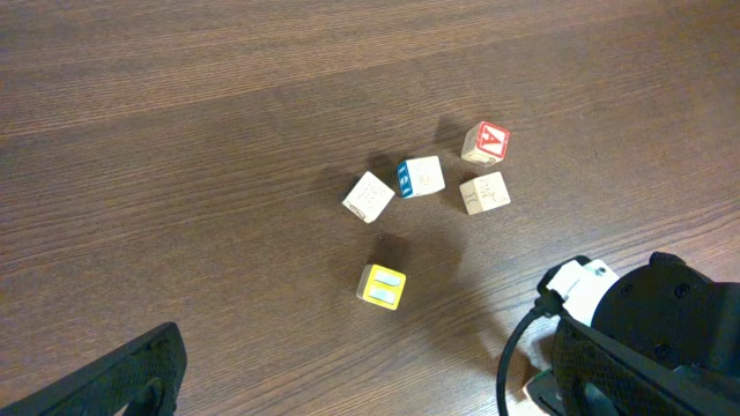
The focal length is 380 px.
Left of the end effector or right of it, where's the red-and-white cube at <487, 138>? right
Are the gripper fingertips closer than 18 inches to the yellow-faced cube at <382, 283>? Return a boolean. True
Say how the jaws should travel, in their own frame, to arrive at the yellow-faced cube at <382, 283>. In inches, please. 0.4 right, then 4.6 down, then 7.0 forward
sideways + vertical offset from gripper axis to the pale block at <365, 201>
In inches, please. 0.2 left, then 2.4 down
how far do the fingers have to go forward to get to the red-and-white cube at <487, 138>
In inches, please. 10.8
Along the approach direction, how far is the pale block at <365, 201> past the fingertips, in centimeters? 21.5
